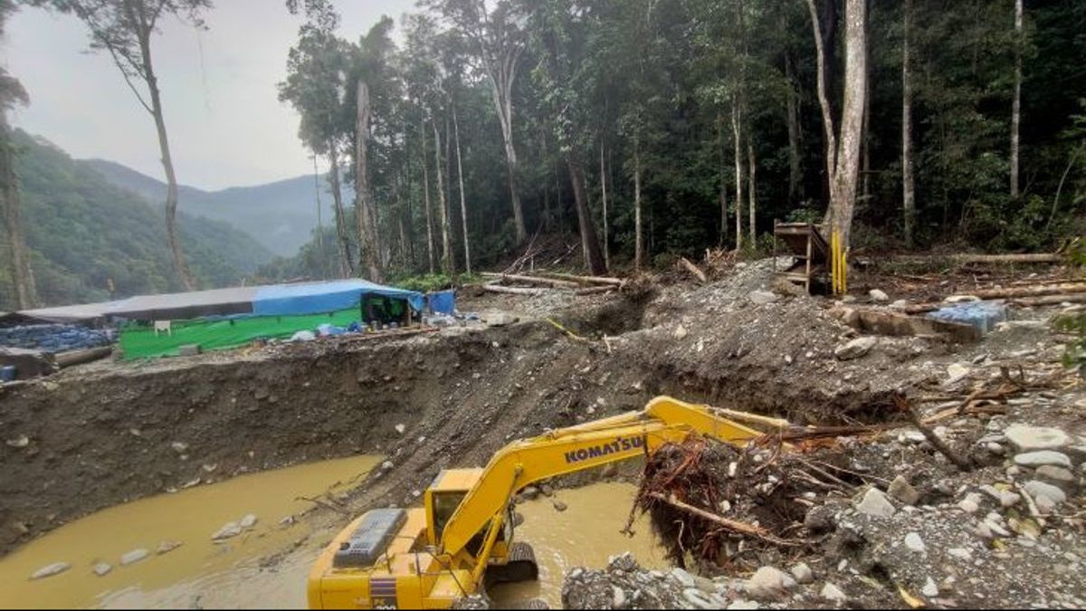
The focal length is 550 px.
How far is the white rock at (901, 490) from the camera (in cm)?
451.6
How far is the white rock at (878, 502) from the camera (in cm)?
431.6
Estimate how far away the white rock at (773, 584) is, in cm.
369.5
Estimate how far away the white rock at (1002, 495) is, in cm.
418.4
